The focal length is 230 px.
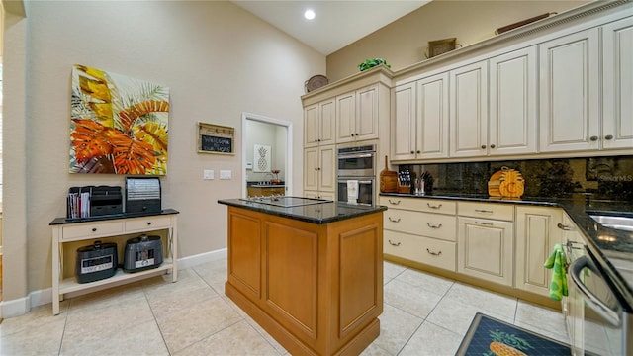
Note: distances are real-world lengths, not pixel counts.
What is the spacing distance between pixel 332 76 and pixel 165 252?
160 inches

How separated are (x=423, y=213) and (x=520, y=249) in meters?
0.89

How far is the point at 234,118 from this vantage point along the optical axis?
10.9ft

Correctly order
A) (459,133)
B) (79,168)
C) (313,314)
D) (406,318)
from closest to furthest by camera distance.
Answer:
1. (313,314)
2. (406,318)
3. (79,168)
4. (459,133)

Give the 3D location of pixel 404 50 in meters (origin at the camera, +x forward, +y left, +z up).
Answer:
(3.61, -1.37, 1.99)

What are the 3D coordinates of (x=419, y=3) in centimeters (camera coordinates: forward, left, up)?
(332, -149, 252)

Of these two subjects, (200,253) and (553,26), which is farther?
(200,253)

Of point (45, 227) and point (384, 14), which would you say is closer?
point (45, 227)

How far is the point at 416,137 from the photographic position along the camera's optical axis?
3.09 meters

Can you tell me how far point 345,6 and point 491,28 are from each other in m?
1.92

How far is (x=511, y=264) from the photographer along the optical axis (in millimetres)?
2156

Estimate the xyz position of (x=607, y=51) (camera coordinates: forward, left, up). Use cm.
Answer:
(197, -249, 108)

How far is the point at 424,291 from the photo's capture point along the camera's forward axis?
7.57 feet

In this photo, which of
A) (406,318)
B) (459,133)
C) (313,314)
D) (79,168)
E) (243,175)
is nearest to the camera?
(313,314)

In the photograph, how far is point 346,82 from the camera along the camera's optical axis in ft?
11.8

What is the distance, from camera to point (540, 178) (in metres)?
2.48

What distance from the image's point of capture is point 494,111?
252 cm

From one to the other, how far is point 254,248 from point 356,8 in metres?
3.60

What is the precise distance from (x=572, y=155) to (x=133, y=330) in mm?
3986

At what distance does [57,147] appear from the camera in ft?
6.99

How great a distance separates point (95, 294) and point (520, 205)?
162 inches

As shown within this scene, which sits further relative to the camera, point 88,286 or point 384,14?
point 384,14

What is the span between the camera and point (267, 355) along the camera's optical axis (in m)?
1.47
